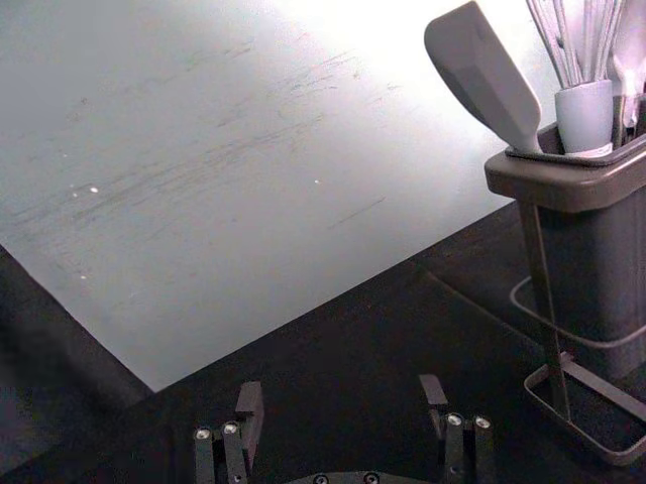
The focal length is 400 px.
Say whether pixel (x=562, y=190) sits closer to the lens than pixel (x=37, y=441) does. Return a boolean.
True
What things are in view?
A utensil holder with a spatula, a whisk and another utensil, a scuffed pale board or panel, and the gripper's two fingers.
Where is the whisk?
In the utensil holder, next to the spatula.
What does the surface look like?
It is a very dark, plain surface with a pale, scuffed panel on or behind it.
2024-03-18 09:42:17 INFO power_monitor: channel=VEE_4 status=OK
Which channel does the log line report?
VEE_4
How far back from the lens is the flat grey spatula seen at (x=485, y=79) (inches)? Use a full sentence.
The camera sees the flat grey spatula seen at (x=485, y=79) at a depth of 6 in.
